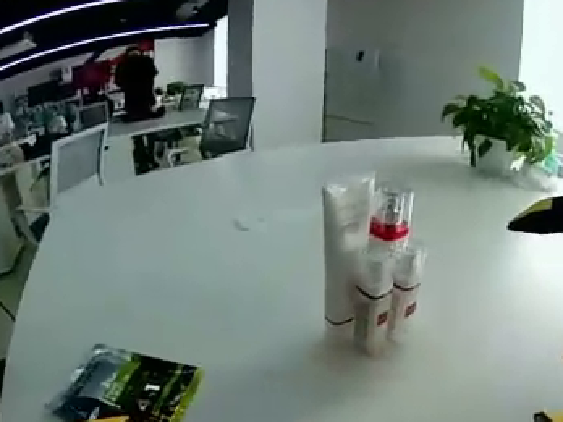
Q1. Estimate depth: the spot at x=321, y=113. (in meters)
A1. About 3.18 m

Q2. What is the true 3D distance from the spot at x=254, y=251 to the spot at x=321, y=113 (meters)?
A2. About 2.83 m

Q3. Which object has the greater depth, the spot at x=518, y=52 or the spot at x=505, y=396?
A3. The spot at x=518, y=52

